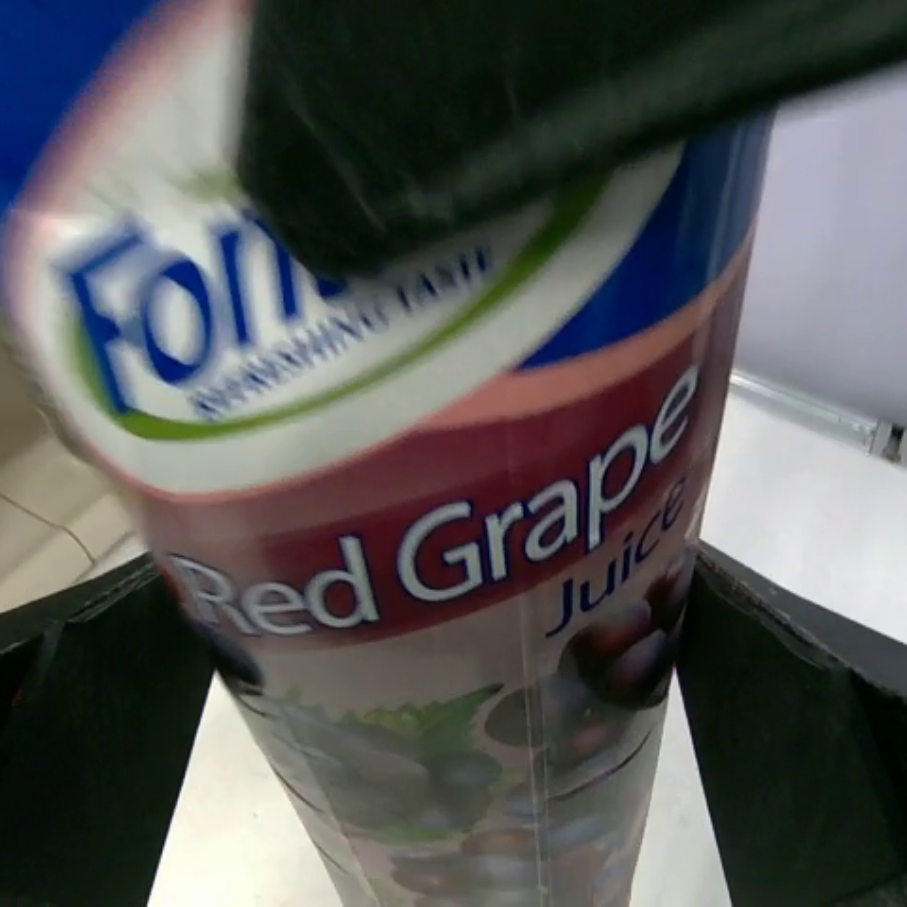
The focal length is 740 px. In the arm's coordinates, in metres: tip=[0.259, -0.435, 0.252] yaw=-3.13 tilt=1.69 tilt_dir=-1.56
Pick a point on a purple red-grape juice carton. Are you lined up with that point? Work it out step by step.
Purple red-grape juice carton: at (414, 482)
Going straight down, the gripper lands at: (434, 880)
Error right in the image ≈ -0.003 m
Error up in the image ≈ -0.049 m, ignoring height (the point only appears above the landing spot because of the viewpoint)
Image right, in the arm's axes = (cos(yaw), sin(yaw)) = (cos(-3.13), sin(-3.13)) = (-1.000, -0.012)
Image up, in the arm's axes = (-sin(yaw), cos(yaw)) = (0.012, -1.000)
Move = error right × image right + error up × image up = -0.003 × (-1.000, -0.012) + (-0.049) × (0.012, -1.000) = (0.002, 0.049) m
New position = tip + move = (0.259, -0.435) + (0.002, 0.049) = (0.261, -0.386) m
Length of the move = √(0.002² + 0.049²) = 0.049 m
Lined up (within 0.02 m)? 0.049 ≥ 0.02, so no
